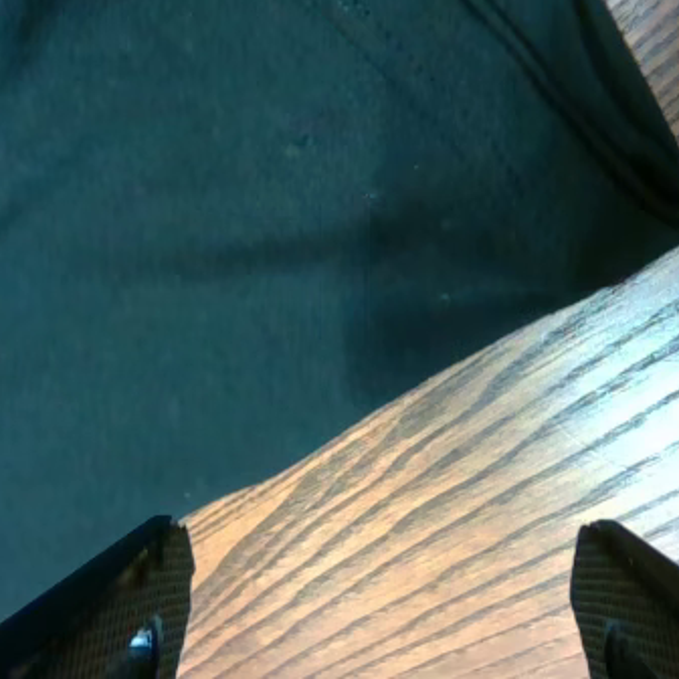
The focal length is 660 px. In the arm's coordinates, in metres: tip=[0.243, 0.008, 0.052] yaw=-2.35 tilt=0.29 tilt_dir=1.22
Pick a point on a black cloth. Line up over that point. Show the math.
Black cloth: pixel (144, 215)
Where the gripper would land: (451, 338)
Gap right in the image ≈ -0.071 m
Gap up in the image ≈ 0.020 m
Image right, in the arm's axes = (cos(yaw), sin(yaw)) = (cos(-2.35), sin(-2.35)) = (-0.703, -0.711)
Image up, in the arm's axes = (-sin(yaw), cos(yaw)) = (0.711, -0.703)
Move = gap right · image right + gap up · image up = -0.071 · (-0.703, -0.711) + 0.020 · (0.711, -0.703) = (0.064, 0.036) m
Target = tip + move = (0.243, 0.008) + (0.064, 0.036) = (0.307, 0.044) m
Length of the move = √(0.064² + 0.036²) = 0.073 m
Lined up already (within 0.02 m)? 0.073 ≥ 0.02, so no
